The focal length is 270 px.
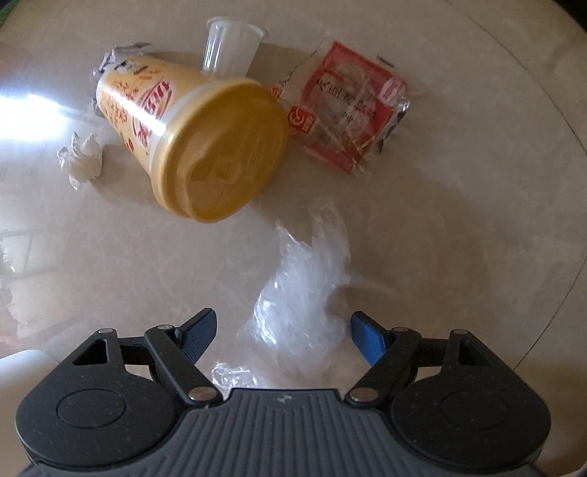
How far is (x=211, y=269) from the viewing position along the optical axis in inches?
7.24

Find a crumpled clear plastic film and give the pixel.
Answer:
(305,294)

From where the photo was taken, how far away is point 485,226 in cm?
14.3

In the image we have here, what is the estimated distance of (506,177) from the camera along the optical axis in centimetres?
13.6

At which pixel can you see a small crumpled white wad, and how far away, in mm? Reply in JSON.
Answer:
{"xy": [83, 156], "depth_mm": 170}

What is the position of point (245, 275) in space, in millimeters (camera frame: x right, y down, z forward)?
(-24, 18, 180)

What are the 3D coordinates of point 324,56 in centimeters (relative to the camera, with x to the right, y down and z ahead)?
(2.9, -13.1, 15.0)

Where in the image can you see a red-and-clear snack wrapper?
(347, 106)

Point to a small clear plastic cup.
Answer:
(230,45)

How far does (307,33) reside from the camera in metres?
0.150

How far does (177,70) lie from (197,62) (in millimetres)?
74

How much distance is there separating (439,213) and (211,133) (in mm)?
139

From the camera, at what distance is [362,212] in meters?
0.161

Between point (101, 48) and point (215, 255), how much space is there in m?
0.264

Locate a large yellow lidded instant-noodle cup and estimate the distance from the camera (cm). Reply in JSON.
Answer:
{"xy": [190, 139], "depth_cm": 9.6}

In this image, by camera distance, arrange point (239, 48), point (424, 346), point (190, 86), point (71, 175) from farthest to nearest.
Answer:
1. point (71, 175)
2. point (239, 48)
3. point (190, 86)
4. point (424, 346)

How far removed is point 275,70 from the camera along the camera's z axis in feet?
0.525

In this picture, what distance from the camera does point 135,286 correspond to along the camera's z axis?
0.634 feet

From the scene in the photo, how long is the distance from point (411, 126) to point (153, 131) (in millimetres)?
149

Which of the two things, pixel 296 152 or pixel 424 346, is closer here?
pixel 424 346

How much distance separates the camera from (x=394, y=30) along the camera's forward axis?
13.7 cm

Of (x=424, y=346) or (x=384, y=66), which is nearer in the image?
(x=424, y=346)
